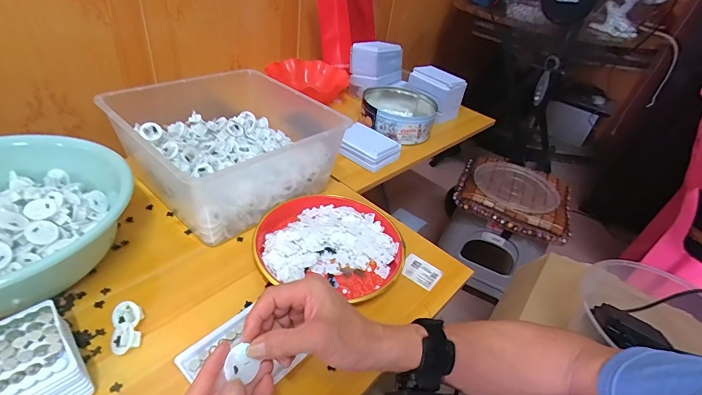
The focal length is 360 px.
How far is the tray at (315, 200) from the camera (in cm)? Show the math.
Opposite edges: (255, 229), (404, 265)
Actual size ≈ 24.3 cm
Size in the image = √((404 - 255)² + (265 - 229)²) = 153 px
Distance = focal length × actual size / size in the image = 360 × 24.3 / 153 = 57.2 cm
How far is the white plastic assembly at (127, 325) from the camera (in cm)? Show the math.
Opposite edges: (126, 300), (124, 354)
Actual size ≈ 6.1 cm
Size in the image = √((126 - 124)² + (354 - 300)²) = 54 px
Distance = focal length × actual size / size in the image = 360 × 6.1 / 54 = 40.7 cm
